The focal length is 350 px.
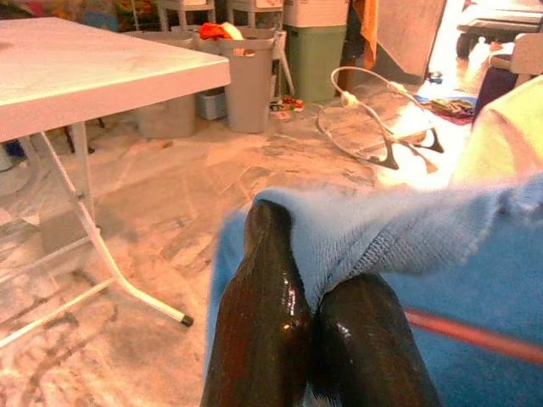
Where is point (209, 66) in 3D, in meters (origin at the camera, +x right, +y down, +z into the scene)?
(-0.110, -0.227, 0.582)

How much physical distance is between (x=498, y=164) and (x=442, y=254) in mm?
622

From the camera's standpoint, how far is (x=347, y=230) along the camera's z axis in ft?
0.212

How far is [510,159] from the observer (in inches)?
22.78

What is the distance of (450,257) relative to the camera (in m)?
0.062

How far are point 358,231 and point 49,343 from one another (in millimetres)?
1139

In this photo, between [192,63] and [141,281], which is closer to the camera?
[192,63]

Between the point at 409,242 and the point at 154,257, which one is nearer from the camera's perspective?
the point at 409,242

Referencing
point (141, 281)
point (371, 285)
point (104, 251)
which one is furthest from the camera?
point (141, 281)

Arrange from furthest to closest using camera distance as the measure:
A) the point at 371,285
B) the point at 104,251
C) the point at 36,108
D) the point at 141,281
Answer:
1. the point at 141,281
2. the point at 104,251
3. the point at 36,108
4. the point at 371,285

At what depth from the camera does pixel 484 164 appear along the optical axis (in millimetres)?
578

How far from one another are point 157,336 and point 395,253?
1023 millimetres

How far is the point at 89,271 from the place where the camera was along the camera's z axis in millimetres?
1144

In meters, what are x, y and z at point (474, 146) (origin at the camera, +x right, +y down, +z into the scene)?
(0.339, -0.094, 0.591)

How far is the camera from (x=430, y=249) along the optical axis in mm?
63

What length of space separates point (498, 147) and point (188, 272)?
0.927 meters

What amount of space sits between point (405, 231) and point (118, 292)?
1169 mm

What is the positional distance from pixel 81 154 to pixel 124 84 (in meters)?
0.374

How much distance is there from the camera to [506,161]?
1.898 ft

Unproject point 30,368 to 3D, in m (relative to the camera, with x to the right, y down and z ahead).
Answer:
(-0.623, 0.425, 0.883)

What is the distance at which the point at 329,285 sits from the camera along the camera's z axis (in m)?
0.062

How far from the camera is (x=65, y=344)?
3.064 ft
